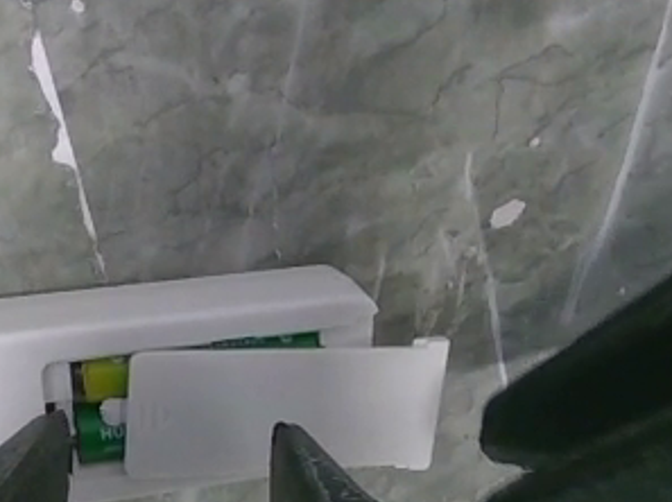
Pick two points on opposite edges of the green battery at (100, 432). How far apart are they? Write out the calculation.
Actual size ≈ 1.0 cm
Edges: (97, 403), (103, 459)
Size in the image = √((103 - 97)² + (459 - 403)²) = 56 px
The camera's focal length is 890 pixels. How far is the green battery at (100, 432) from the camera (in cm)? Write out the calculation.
Depth = focal length × actual size / size in the image = 890 × 1.0 / 56 = 15.9 cm
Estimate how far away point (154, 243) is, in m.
0.167
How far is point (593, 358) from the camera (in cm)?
15.7
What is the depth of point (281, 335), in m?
0.160
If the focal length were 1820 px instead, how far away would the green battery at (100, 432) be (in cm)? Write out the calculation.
Depth = focal length × actual size / size in the image = 1820 × 1.0 / 56 = 32.5 cm
